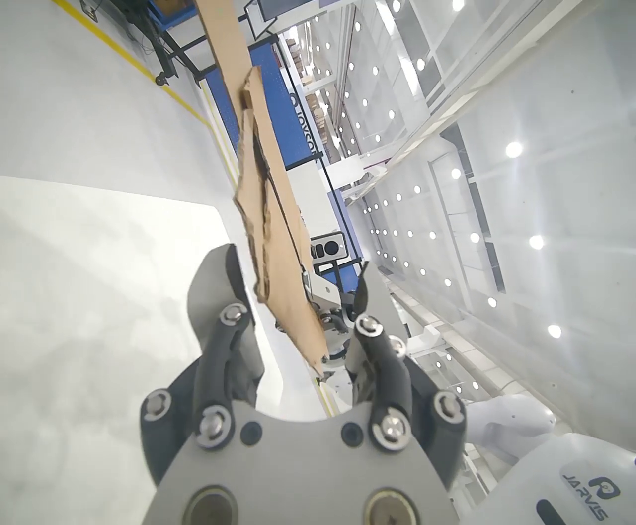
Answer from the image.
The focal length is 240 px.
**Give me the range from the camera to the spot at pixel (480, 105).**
~370 cm

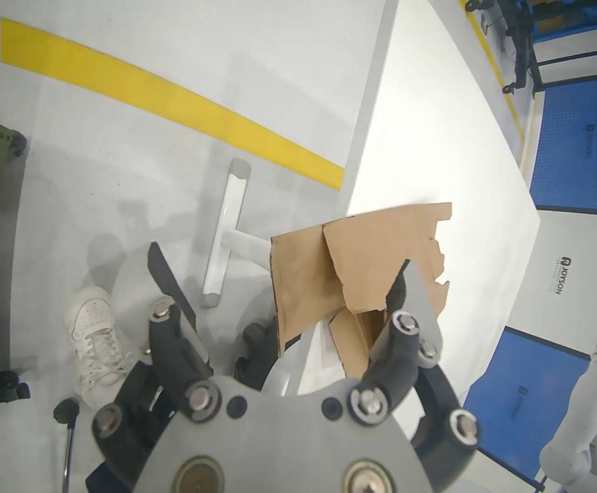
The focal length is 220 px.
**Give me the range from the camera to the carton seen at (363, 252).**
~18 cm

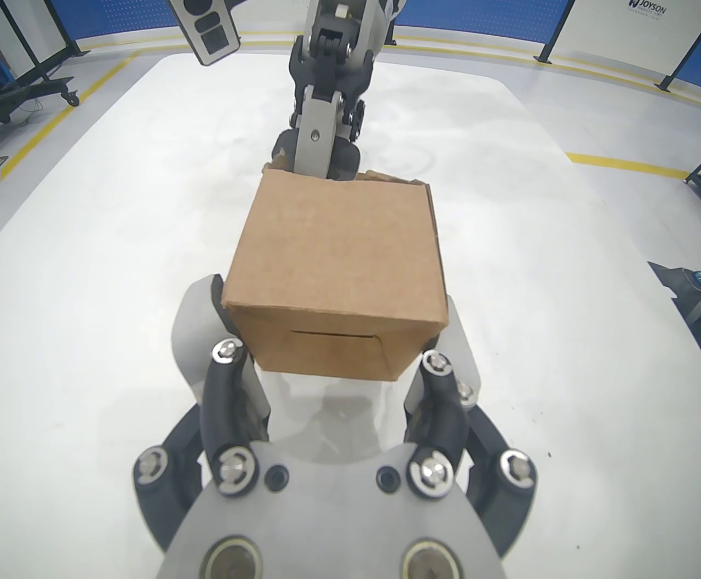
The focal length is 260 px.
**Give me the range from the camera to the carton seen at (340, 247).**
~10 cm

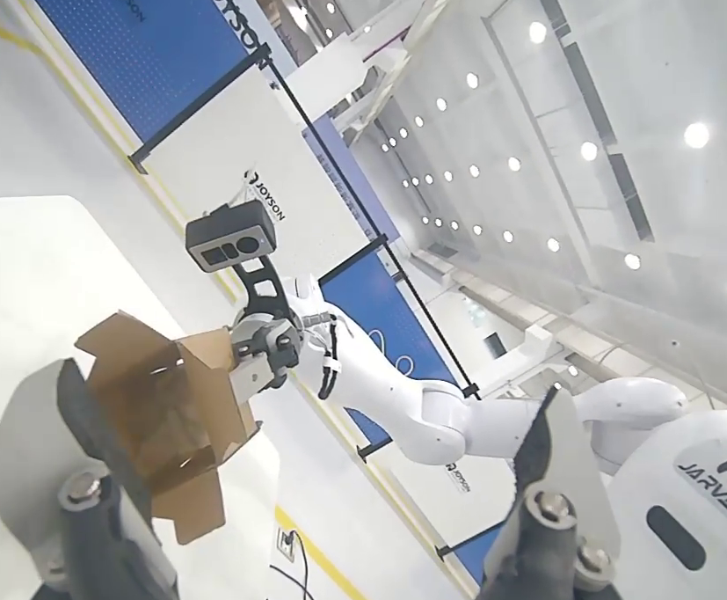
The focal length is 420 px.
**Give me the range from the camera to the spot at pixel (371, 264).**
~328 cm

